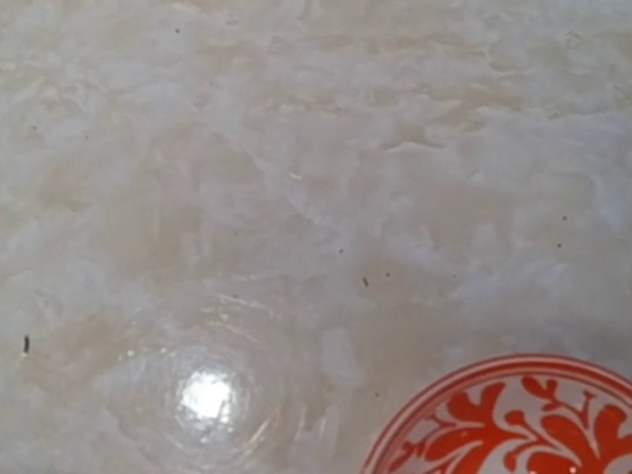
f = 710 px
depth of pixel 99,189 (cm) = 31.3
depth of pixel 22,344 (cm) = 28.2
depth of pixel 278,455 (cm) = 26.1
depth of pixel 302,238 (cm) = 30.0
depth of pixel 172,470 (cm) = 25.9
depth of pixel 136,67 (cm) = 34.2
